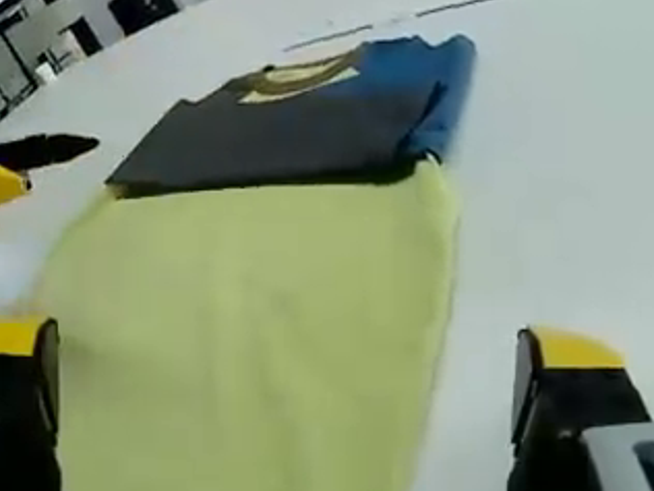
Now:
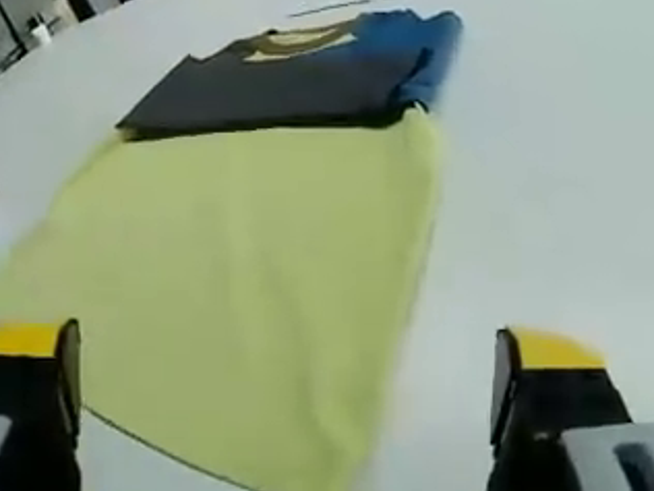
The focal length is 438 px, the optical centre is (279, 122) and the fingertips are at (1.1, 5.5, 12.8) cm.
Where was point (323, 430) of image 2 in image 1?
out of view
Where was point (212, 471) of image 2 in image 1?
out of view
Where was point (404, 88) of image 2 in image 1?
[415, 135]
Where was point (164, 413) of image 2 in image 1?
out of view
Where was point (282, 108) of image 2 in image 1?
[282, 159]
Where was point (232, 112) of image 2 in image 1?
[229, 165]
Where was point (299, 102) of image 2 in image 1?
[300, 150]
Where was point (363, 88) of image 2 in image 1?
[369, 132]
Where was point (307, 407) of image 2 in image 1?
out of view
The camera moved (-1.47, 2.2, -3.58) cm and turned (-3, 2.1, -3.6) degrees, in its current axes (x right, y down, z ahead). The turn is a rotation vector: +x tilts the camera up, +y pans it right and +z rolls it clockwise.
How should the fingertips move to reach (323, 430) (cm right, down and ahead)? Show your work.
Same point in image 1: out of view, so can't triangulate
Depth ≈ 14.1 cm
Right of the camera ≈ 1.8 cm
Down from the camera ≈ 12.1 cm
Offset = (right, down, depth) - fingertips = (1.8, 12.1, 14.1) - (1.1, 5.5, 12.8) = (0.7, 6.6, 1.3) cm
Between the fingers? no
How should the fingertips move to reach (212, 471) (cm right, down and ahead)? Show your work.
Same point in image 1: out of view, so can't triangulate
Depth ≈ 13.8 cm
Right of the camera ≈ -2.8 cm
Down from the camera ≈ 14.5 cm
Offset = (right, down, depth) - fingertips = (-2.8, 14.5, 13.8) - (1.1, 5.5, 12.8) = (-3.9, 9.0, 1.0) cm
Between the fingers? no
